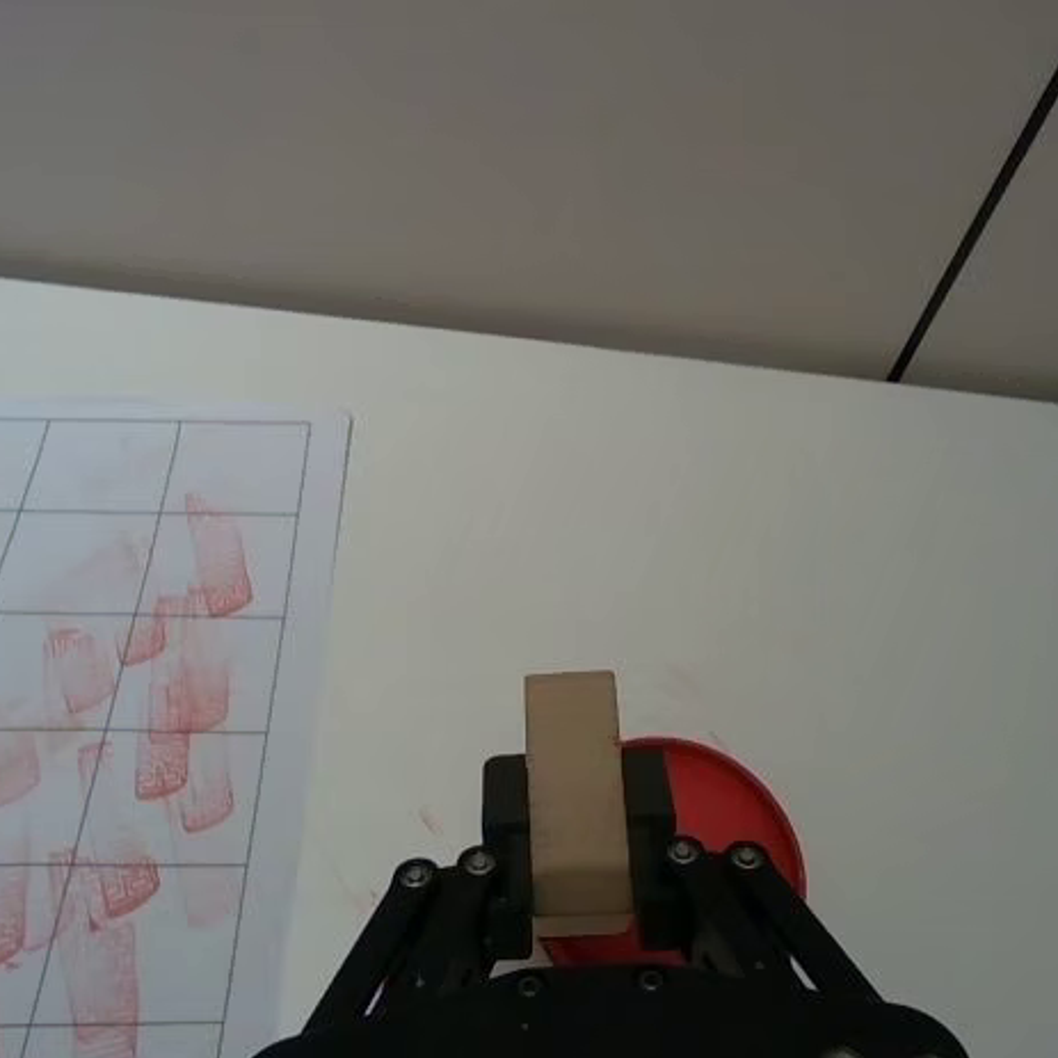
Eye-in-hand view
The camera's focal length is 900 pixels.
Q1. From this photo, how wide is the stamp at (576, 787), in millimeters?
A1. Somewhere near 17mm.

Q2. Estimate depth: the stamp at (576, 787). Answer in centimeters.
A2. I'd say 16.3cm.

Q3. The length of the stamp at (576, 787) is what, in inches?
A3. Estimated 1.9in.

